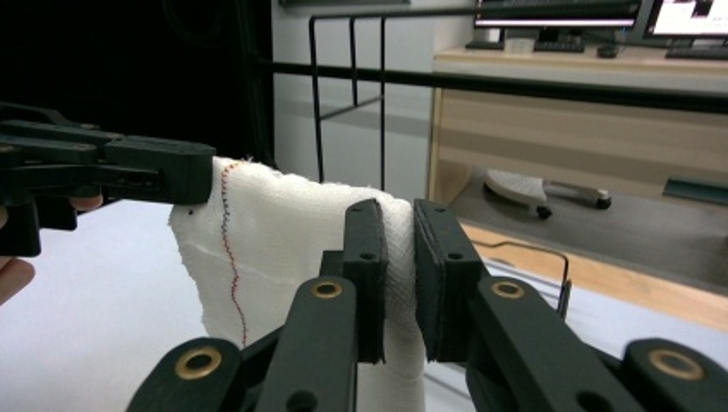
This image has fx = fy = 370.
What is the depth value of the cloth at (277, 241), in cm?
14
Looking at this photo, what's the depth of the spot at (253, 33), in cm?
147
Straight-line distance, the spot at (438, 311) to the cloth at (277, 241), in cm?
8
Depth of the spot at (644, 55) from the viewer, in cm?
124
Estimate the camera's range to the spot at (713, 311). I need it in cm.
38
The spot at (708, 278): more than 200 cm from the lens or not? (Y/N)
N.
